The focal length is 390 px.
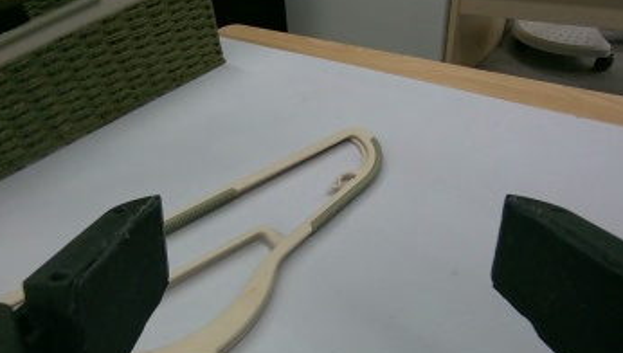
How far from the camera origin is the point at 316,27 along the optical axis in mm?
1793

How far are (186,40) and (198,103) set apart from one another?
9.2cm

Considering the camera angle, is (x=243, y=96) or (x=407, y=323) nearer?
(x=407, y=323)

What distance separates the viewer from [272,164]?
0.35 metres

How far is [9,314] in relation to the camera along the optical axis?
0.06 m

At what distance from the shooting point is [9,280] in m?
0.28

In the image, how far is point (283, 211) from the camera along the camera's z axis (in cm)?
30.7

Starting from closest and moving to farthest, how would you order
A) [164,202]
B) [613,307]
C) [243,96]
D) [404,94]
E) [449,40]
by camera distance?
1. [613,307]
2. [164,202]
3. [404,94]
4. [243,96]
5. [449,40]

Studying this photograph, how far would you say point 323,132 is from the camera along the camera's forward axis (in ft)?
1.27

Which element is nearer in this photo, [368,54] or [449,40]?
[368,54]

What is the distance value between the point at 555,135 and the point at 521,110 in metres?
0.05

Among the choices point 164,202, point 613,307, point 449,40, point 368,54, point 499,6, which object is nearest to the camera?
point 613,307

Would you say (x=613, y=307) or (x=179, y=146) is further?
(x=179, y=146)

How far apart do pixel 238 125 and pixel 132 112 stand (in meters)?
0.15

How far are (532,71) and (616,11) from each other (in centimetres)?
50.7

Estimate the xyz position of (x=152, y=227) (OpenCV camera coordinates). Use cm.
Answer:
(-3.6, 1.2, 8.6)

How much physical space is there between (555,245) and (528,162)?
0.27 m

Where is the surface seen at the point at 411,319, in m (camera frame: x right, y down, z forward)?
(0.057, 0.083, 0.226)

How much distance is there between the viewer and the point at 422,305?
23.2cm

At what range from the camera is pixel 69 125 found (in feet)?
1.37

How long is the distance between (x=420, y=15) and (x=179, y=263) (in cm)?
143.7

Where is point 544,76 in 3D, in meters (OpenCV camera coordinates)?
(0.924, -0.396, 1.600)

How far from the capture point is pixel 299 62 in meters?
0.53
